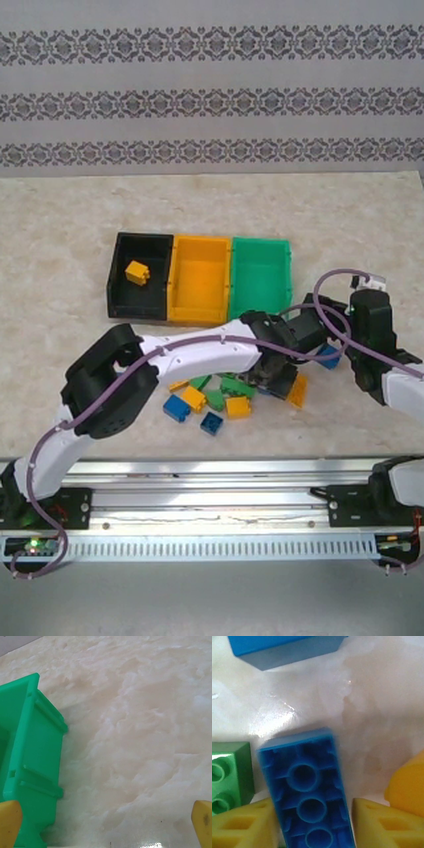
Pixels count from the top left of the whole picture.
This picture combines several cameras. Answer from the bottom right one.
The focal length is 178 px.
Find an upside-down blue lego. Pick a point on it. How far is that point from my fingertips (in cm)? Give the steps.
Where the fingertips would meet: pixel (316, 806), depth ≈ 9.4 cm
Upside-down blue lego: pixel (304, 785), depth ≈ 8.0 cm
Forward = object depth - fingertip depth = 8.0 - 9.4 = -1.4 cm
Right of the fingertips ≈ -0.5 cm
Down from the fingertips ≈ -1.5 cm
Straight-line distance = √(forward² + right² + down²) = √((-1.4)² + (-0.5)² + (-1.5)²) = 2.1 cm
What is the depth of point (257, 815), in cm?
7.0
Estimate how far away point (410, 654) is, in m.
0.085
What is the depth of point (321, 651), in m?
0.076
